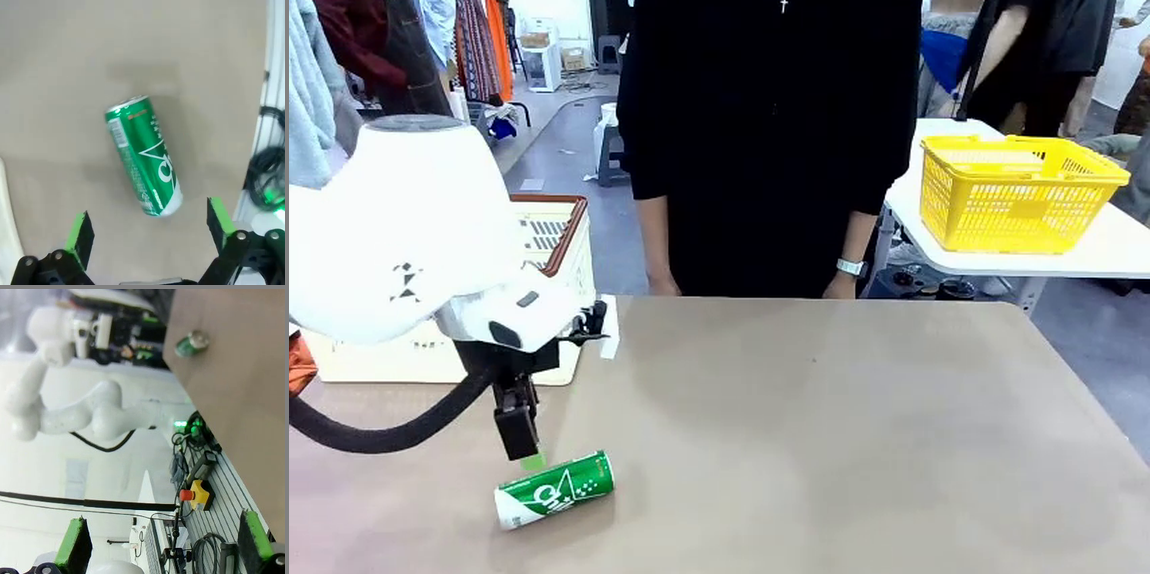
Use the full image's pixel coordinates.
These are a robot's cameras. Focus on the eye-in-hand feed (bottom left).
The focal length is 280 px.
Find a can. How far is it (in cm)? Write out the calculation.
Pixel: (190, 344)
Endpoints: (186, 336), (197, 353)
Size in pixels = √((197 - 186)² + (353 - 336)²) = 20 px
Actual size ≈ 5.4 cm
Depth = focal length · actual size / size in pixels = 280 · 5.4 / 20 = 75.6 cm
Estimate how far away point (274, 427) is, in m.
0.398
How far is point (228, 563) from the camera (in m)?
0.657
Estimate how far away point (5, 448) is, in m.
1.946
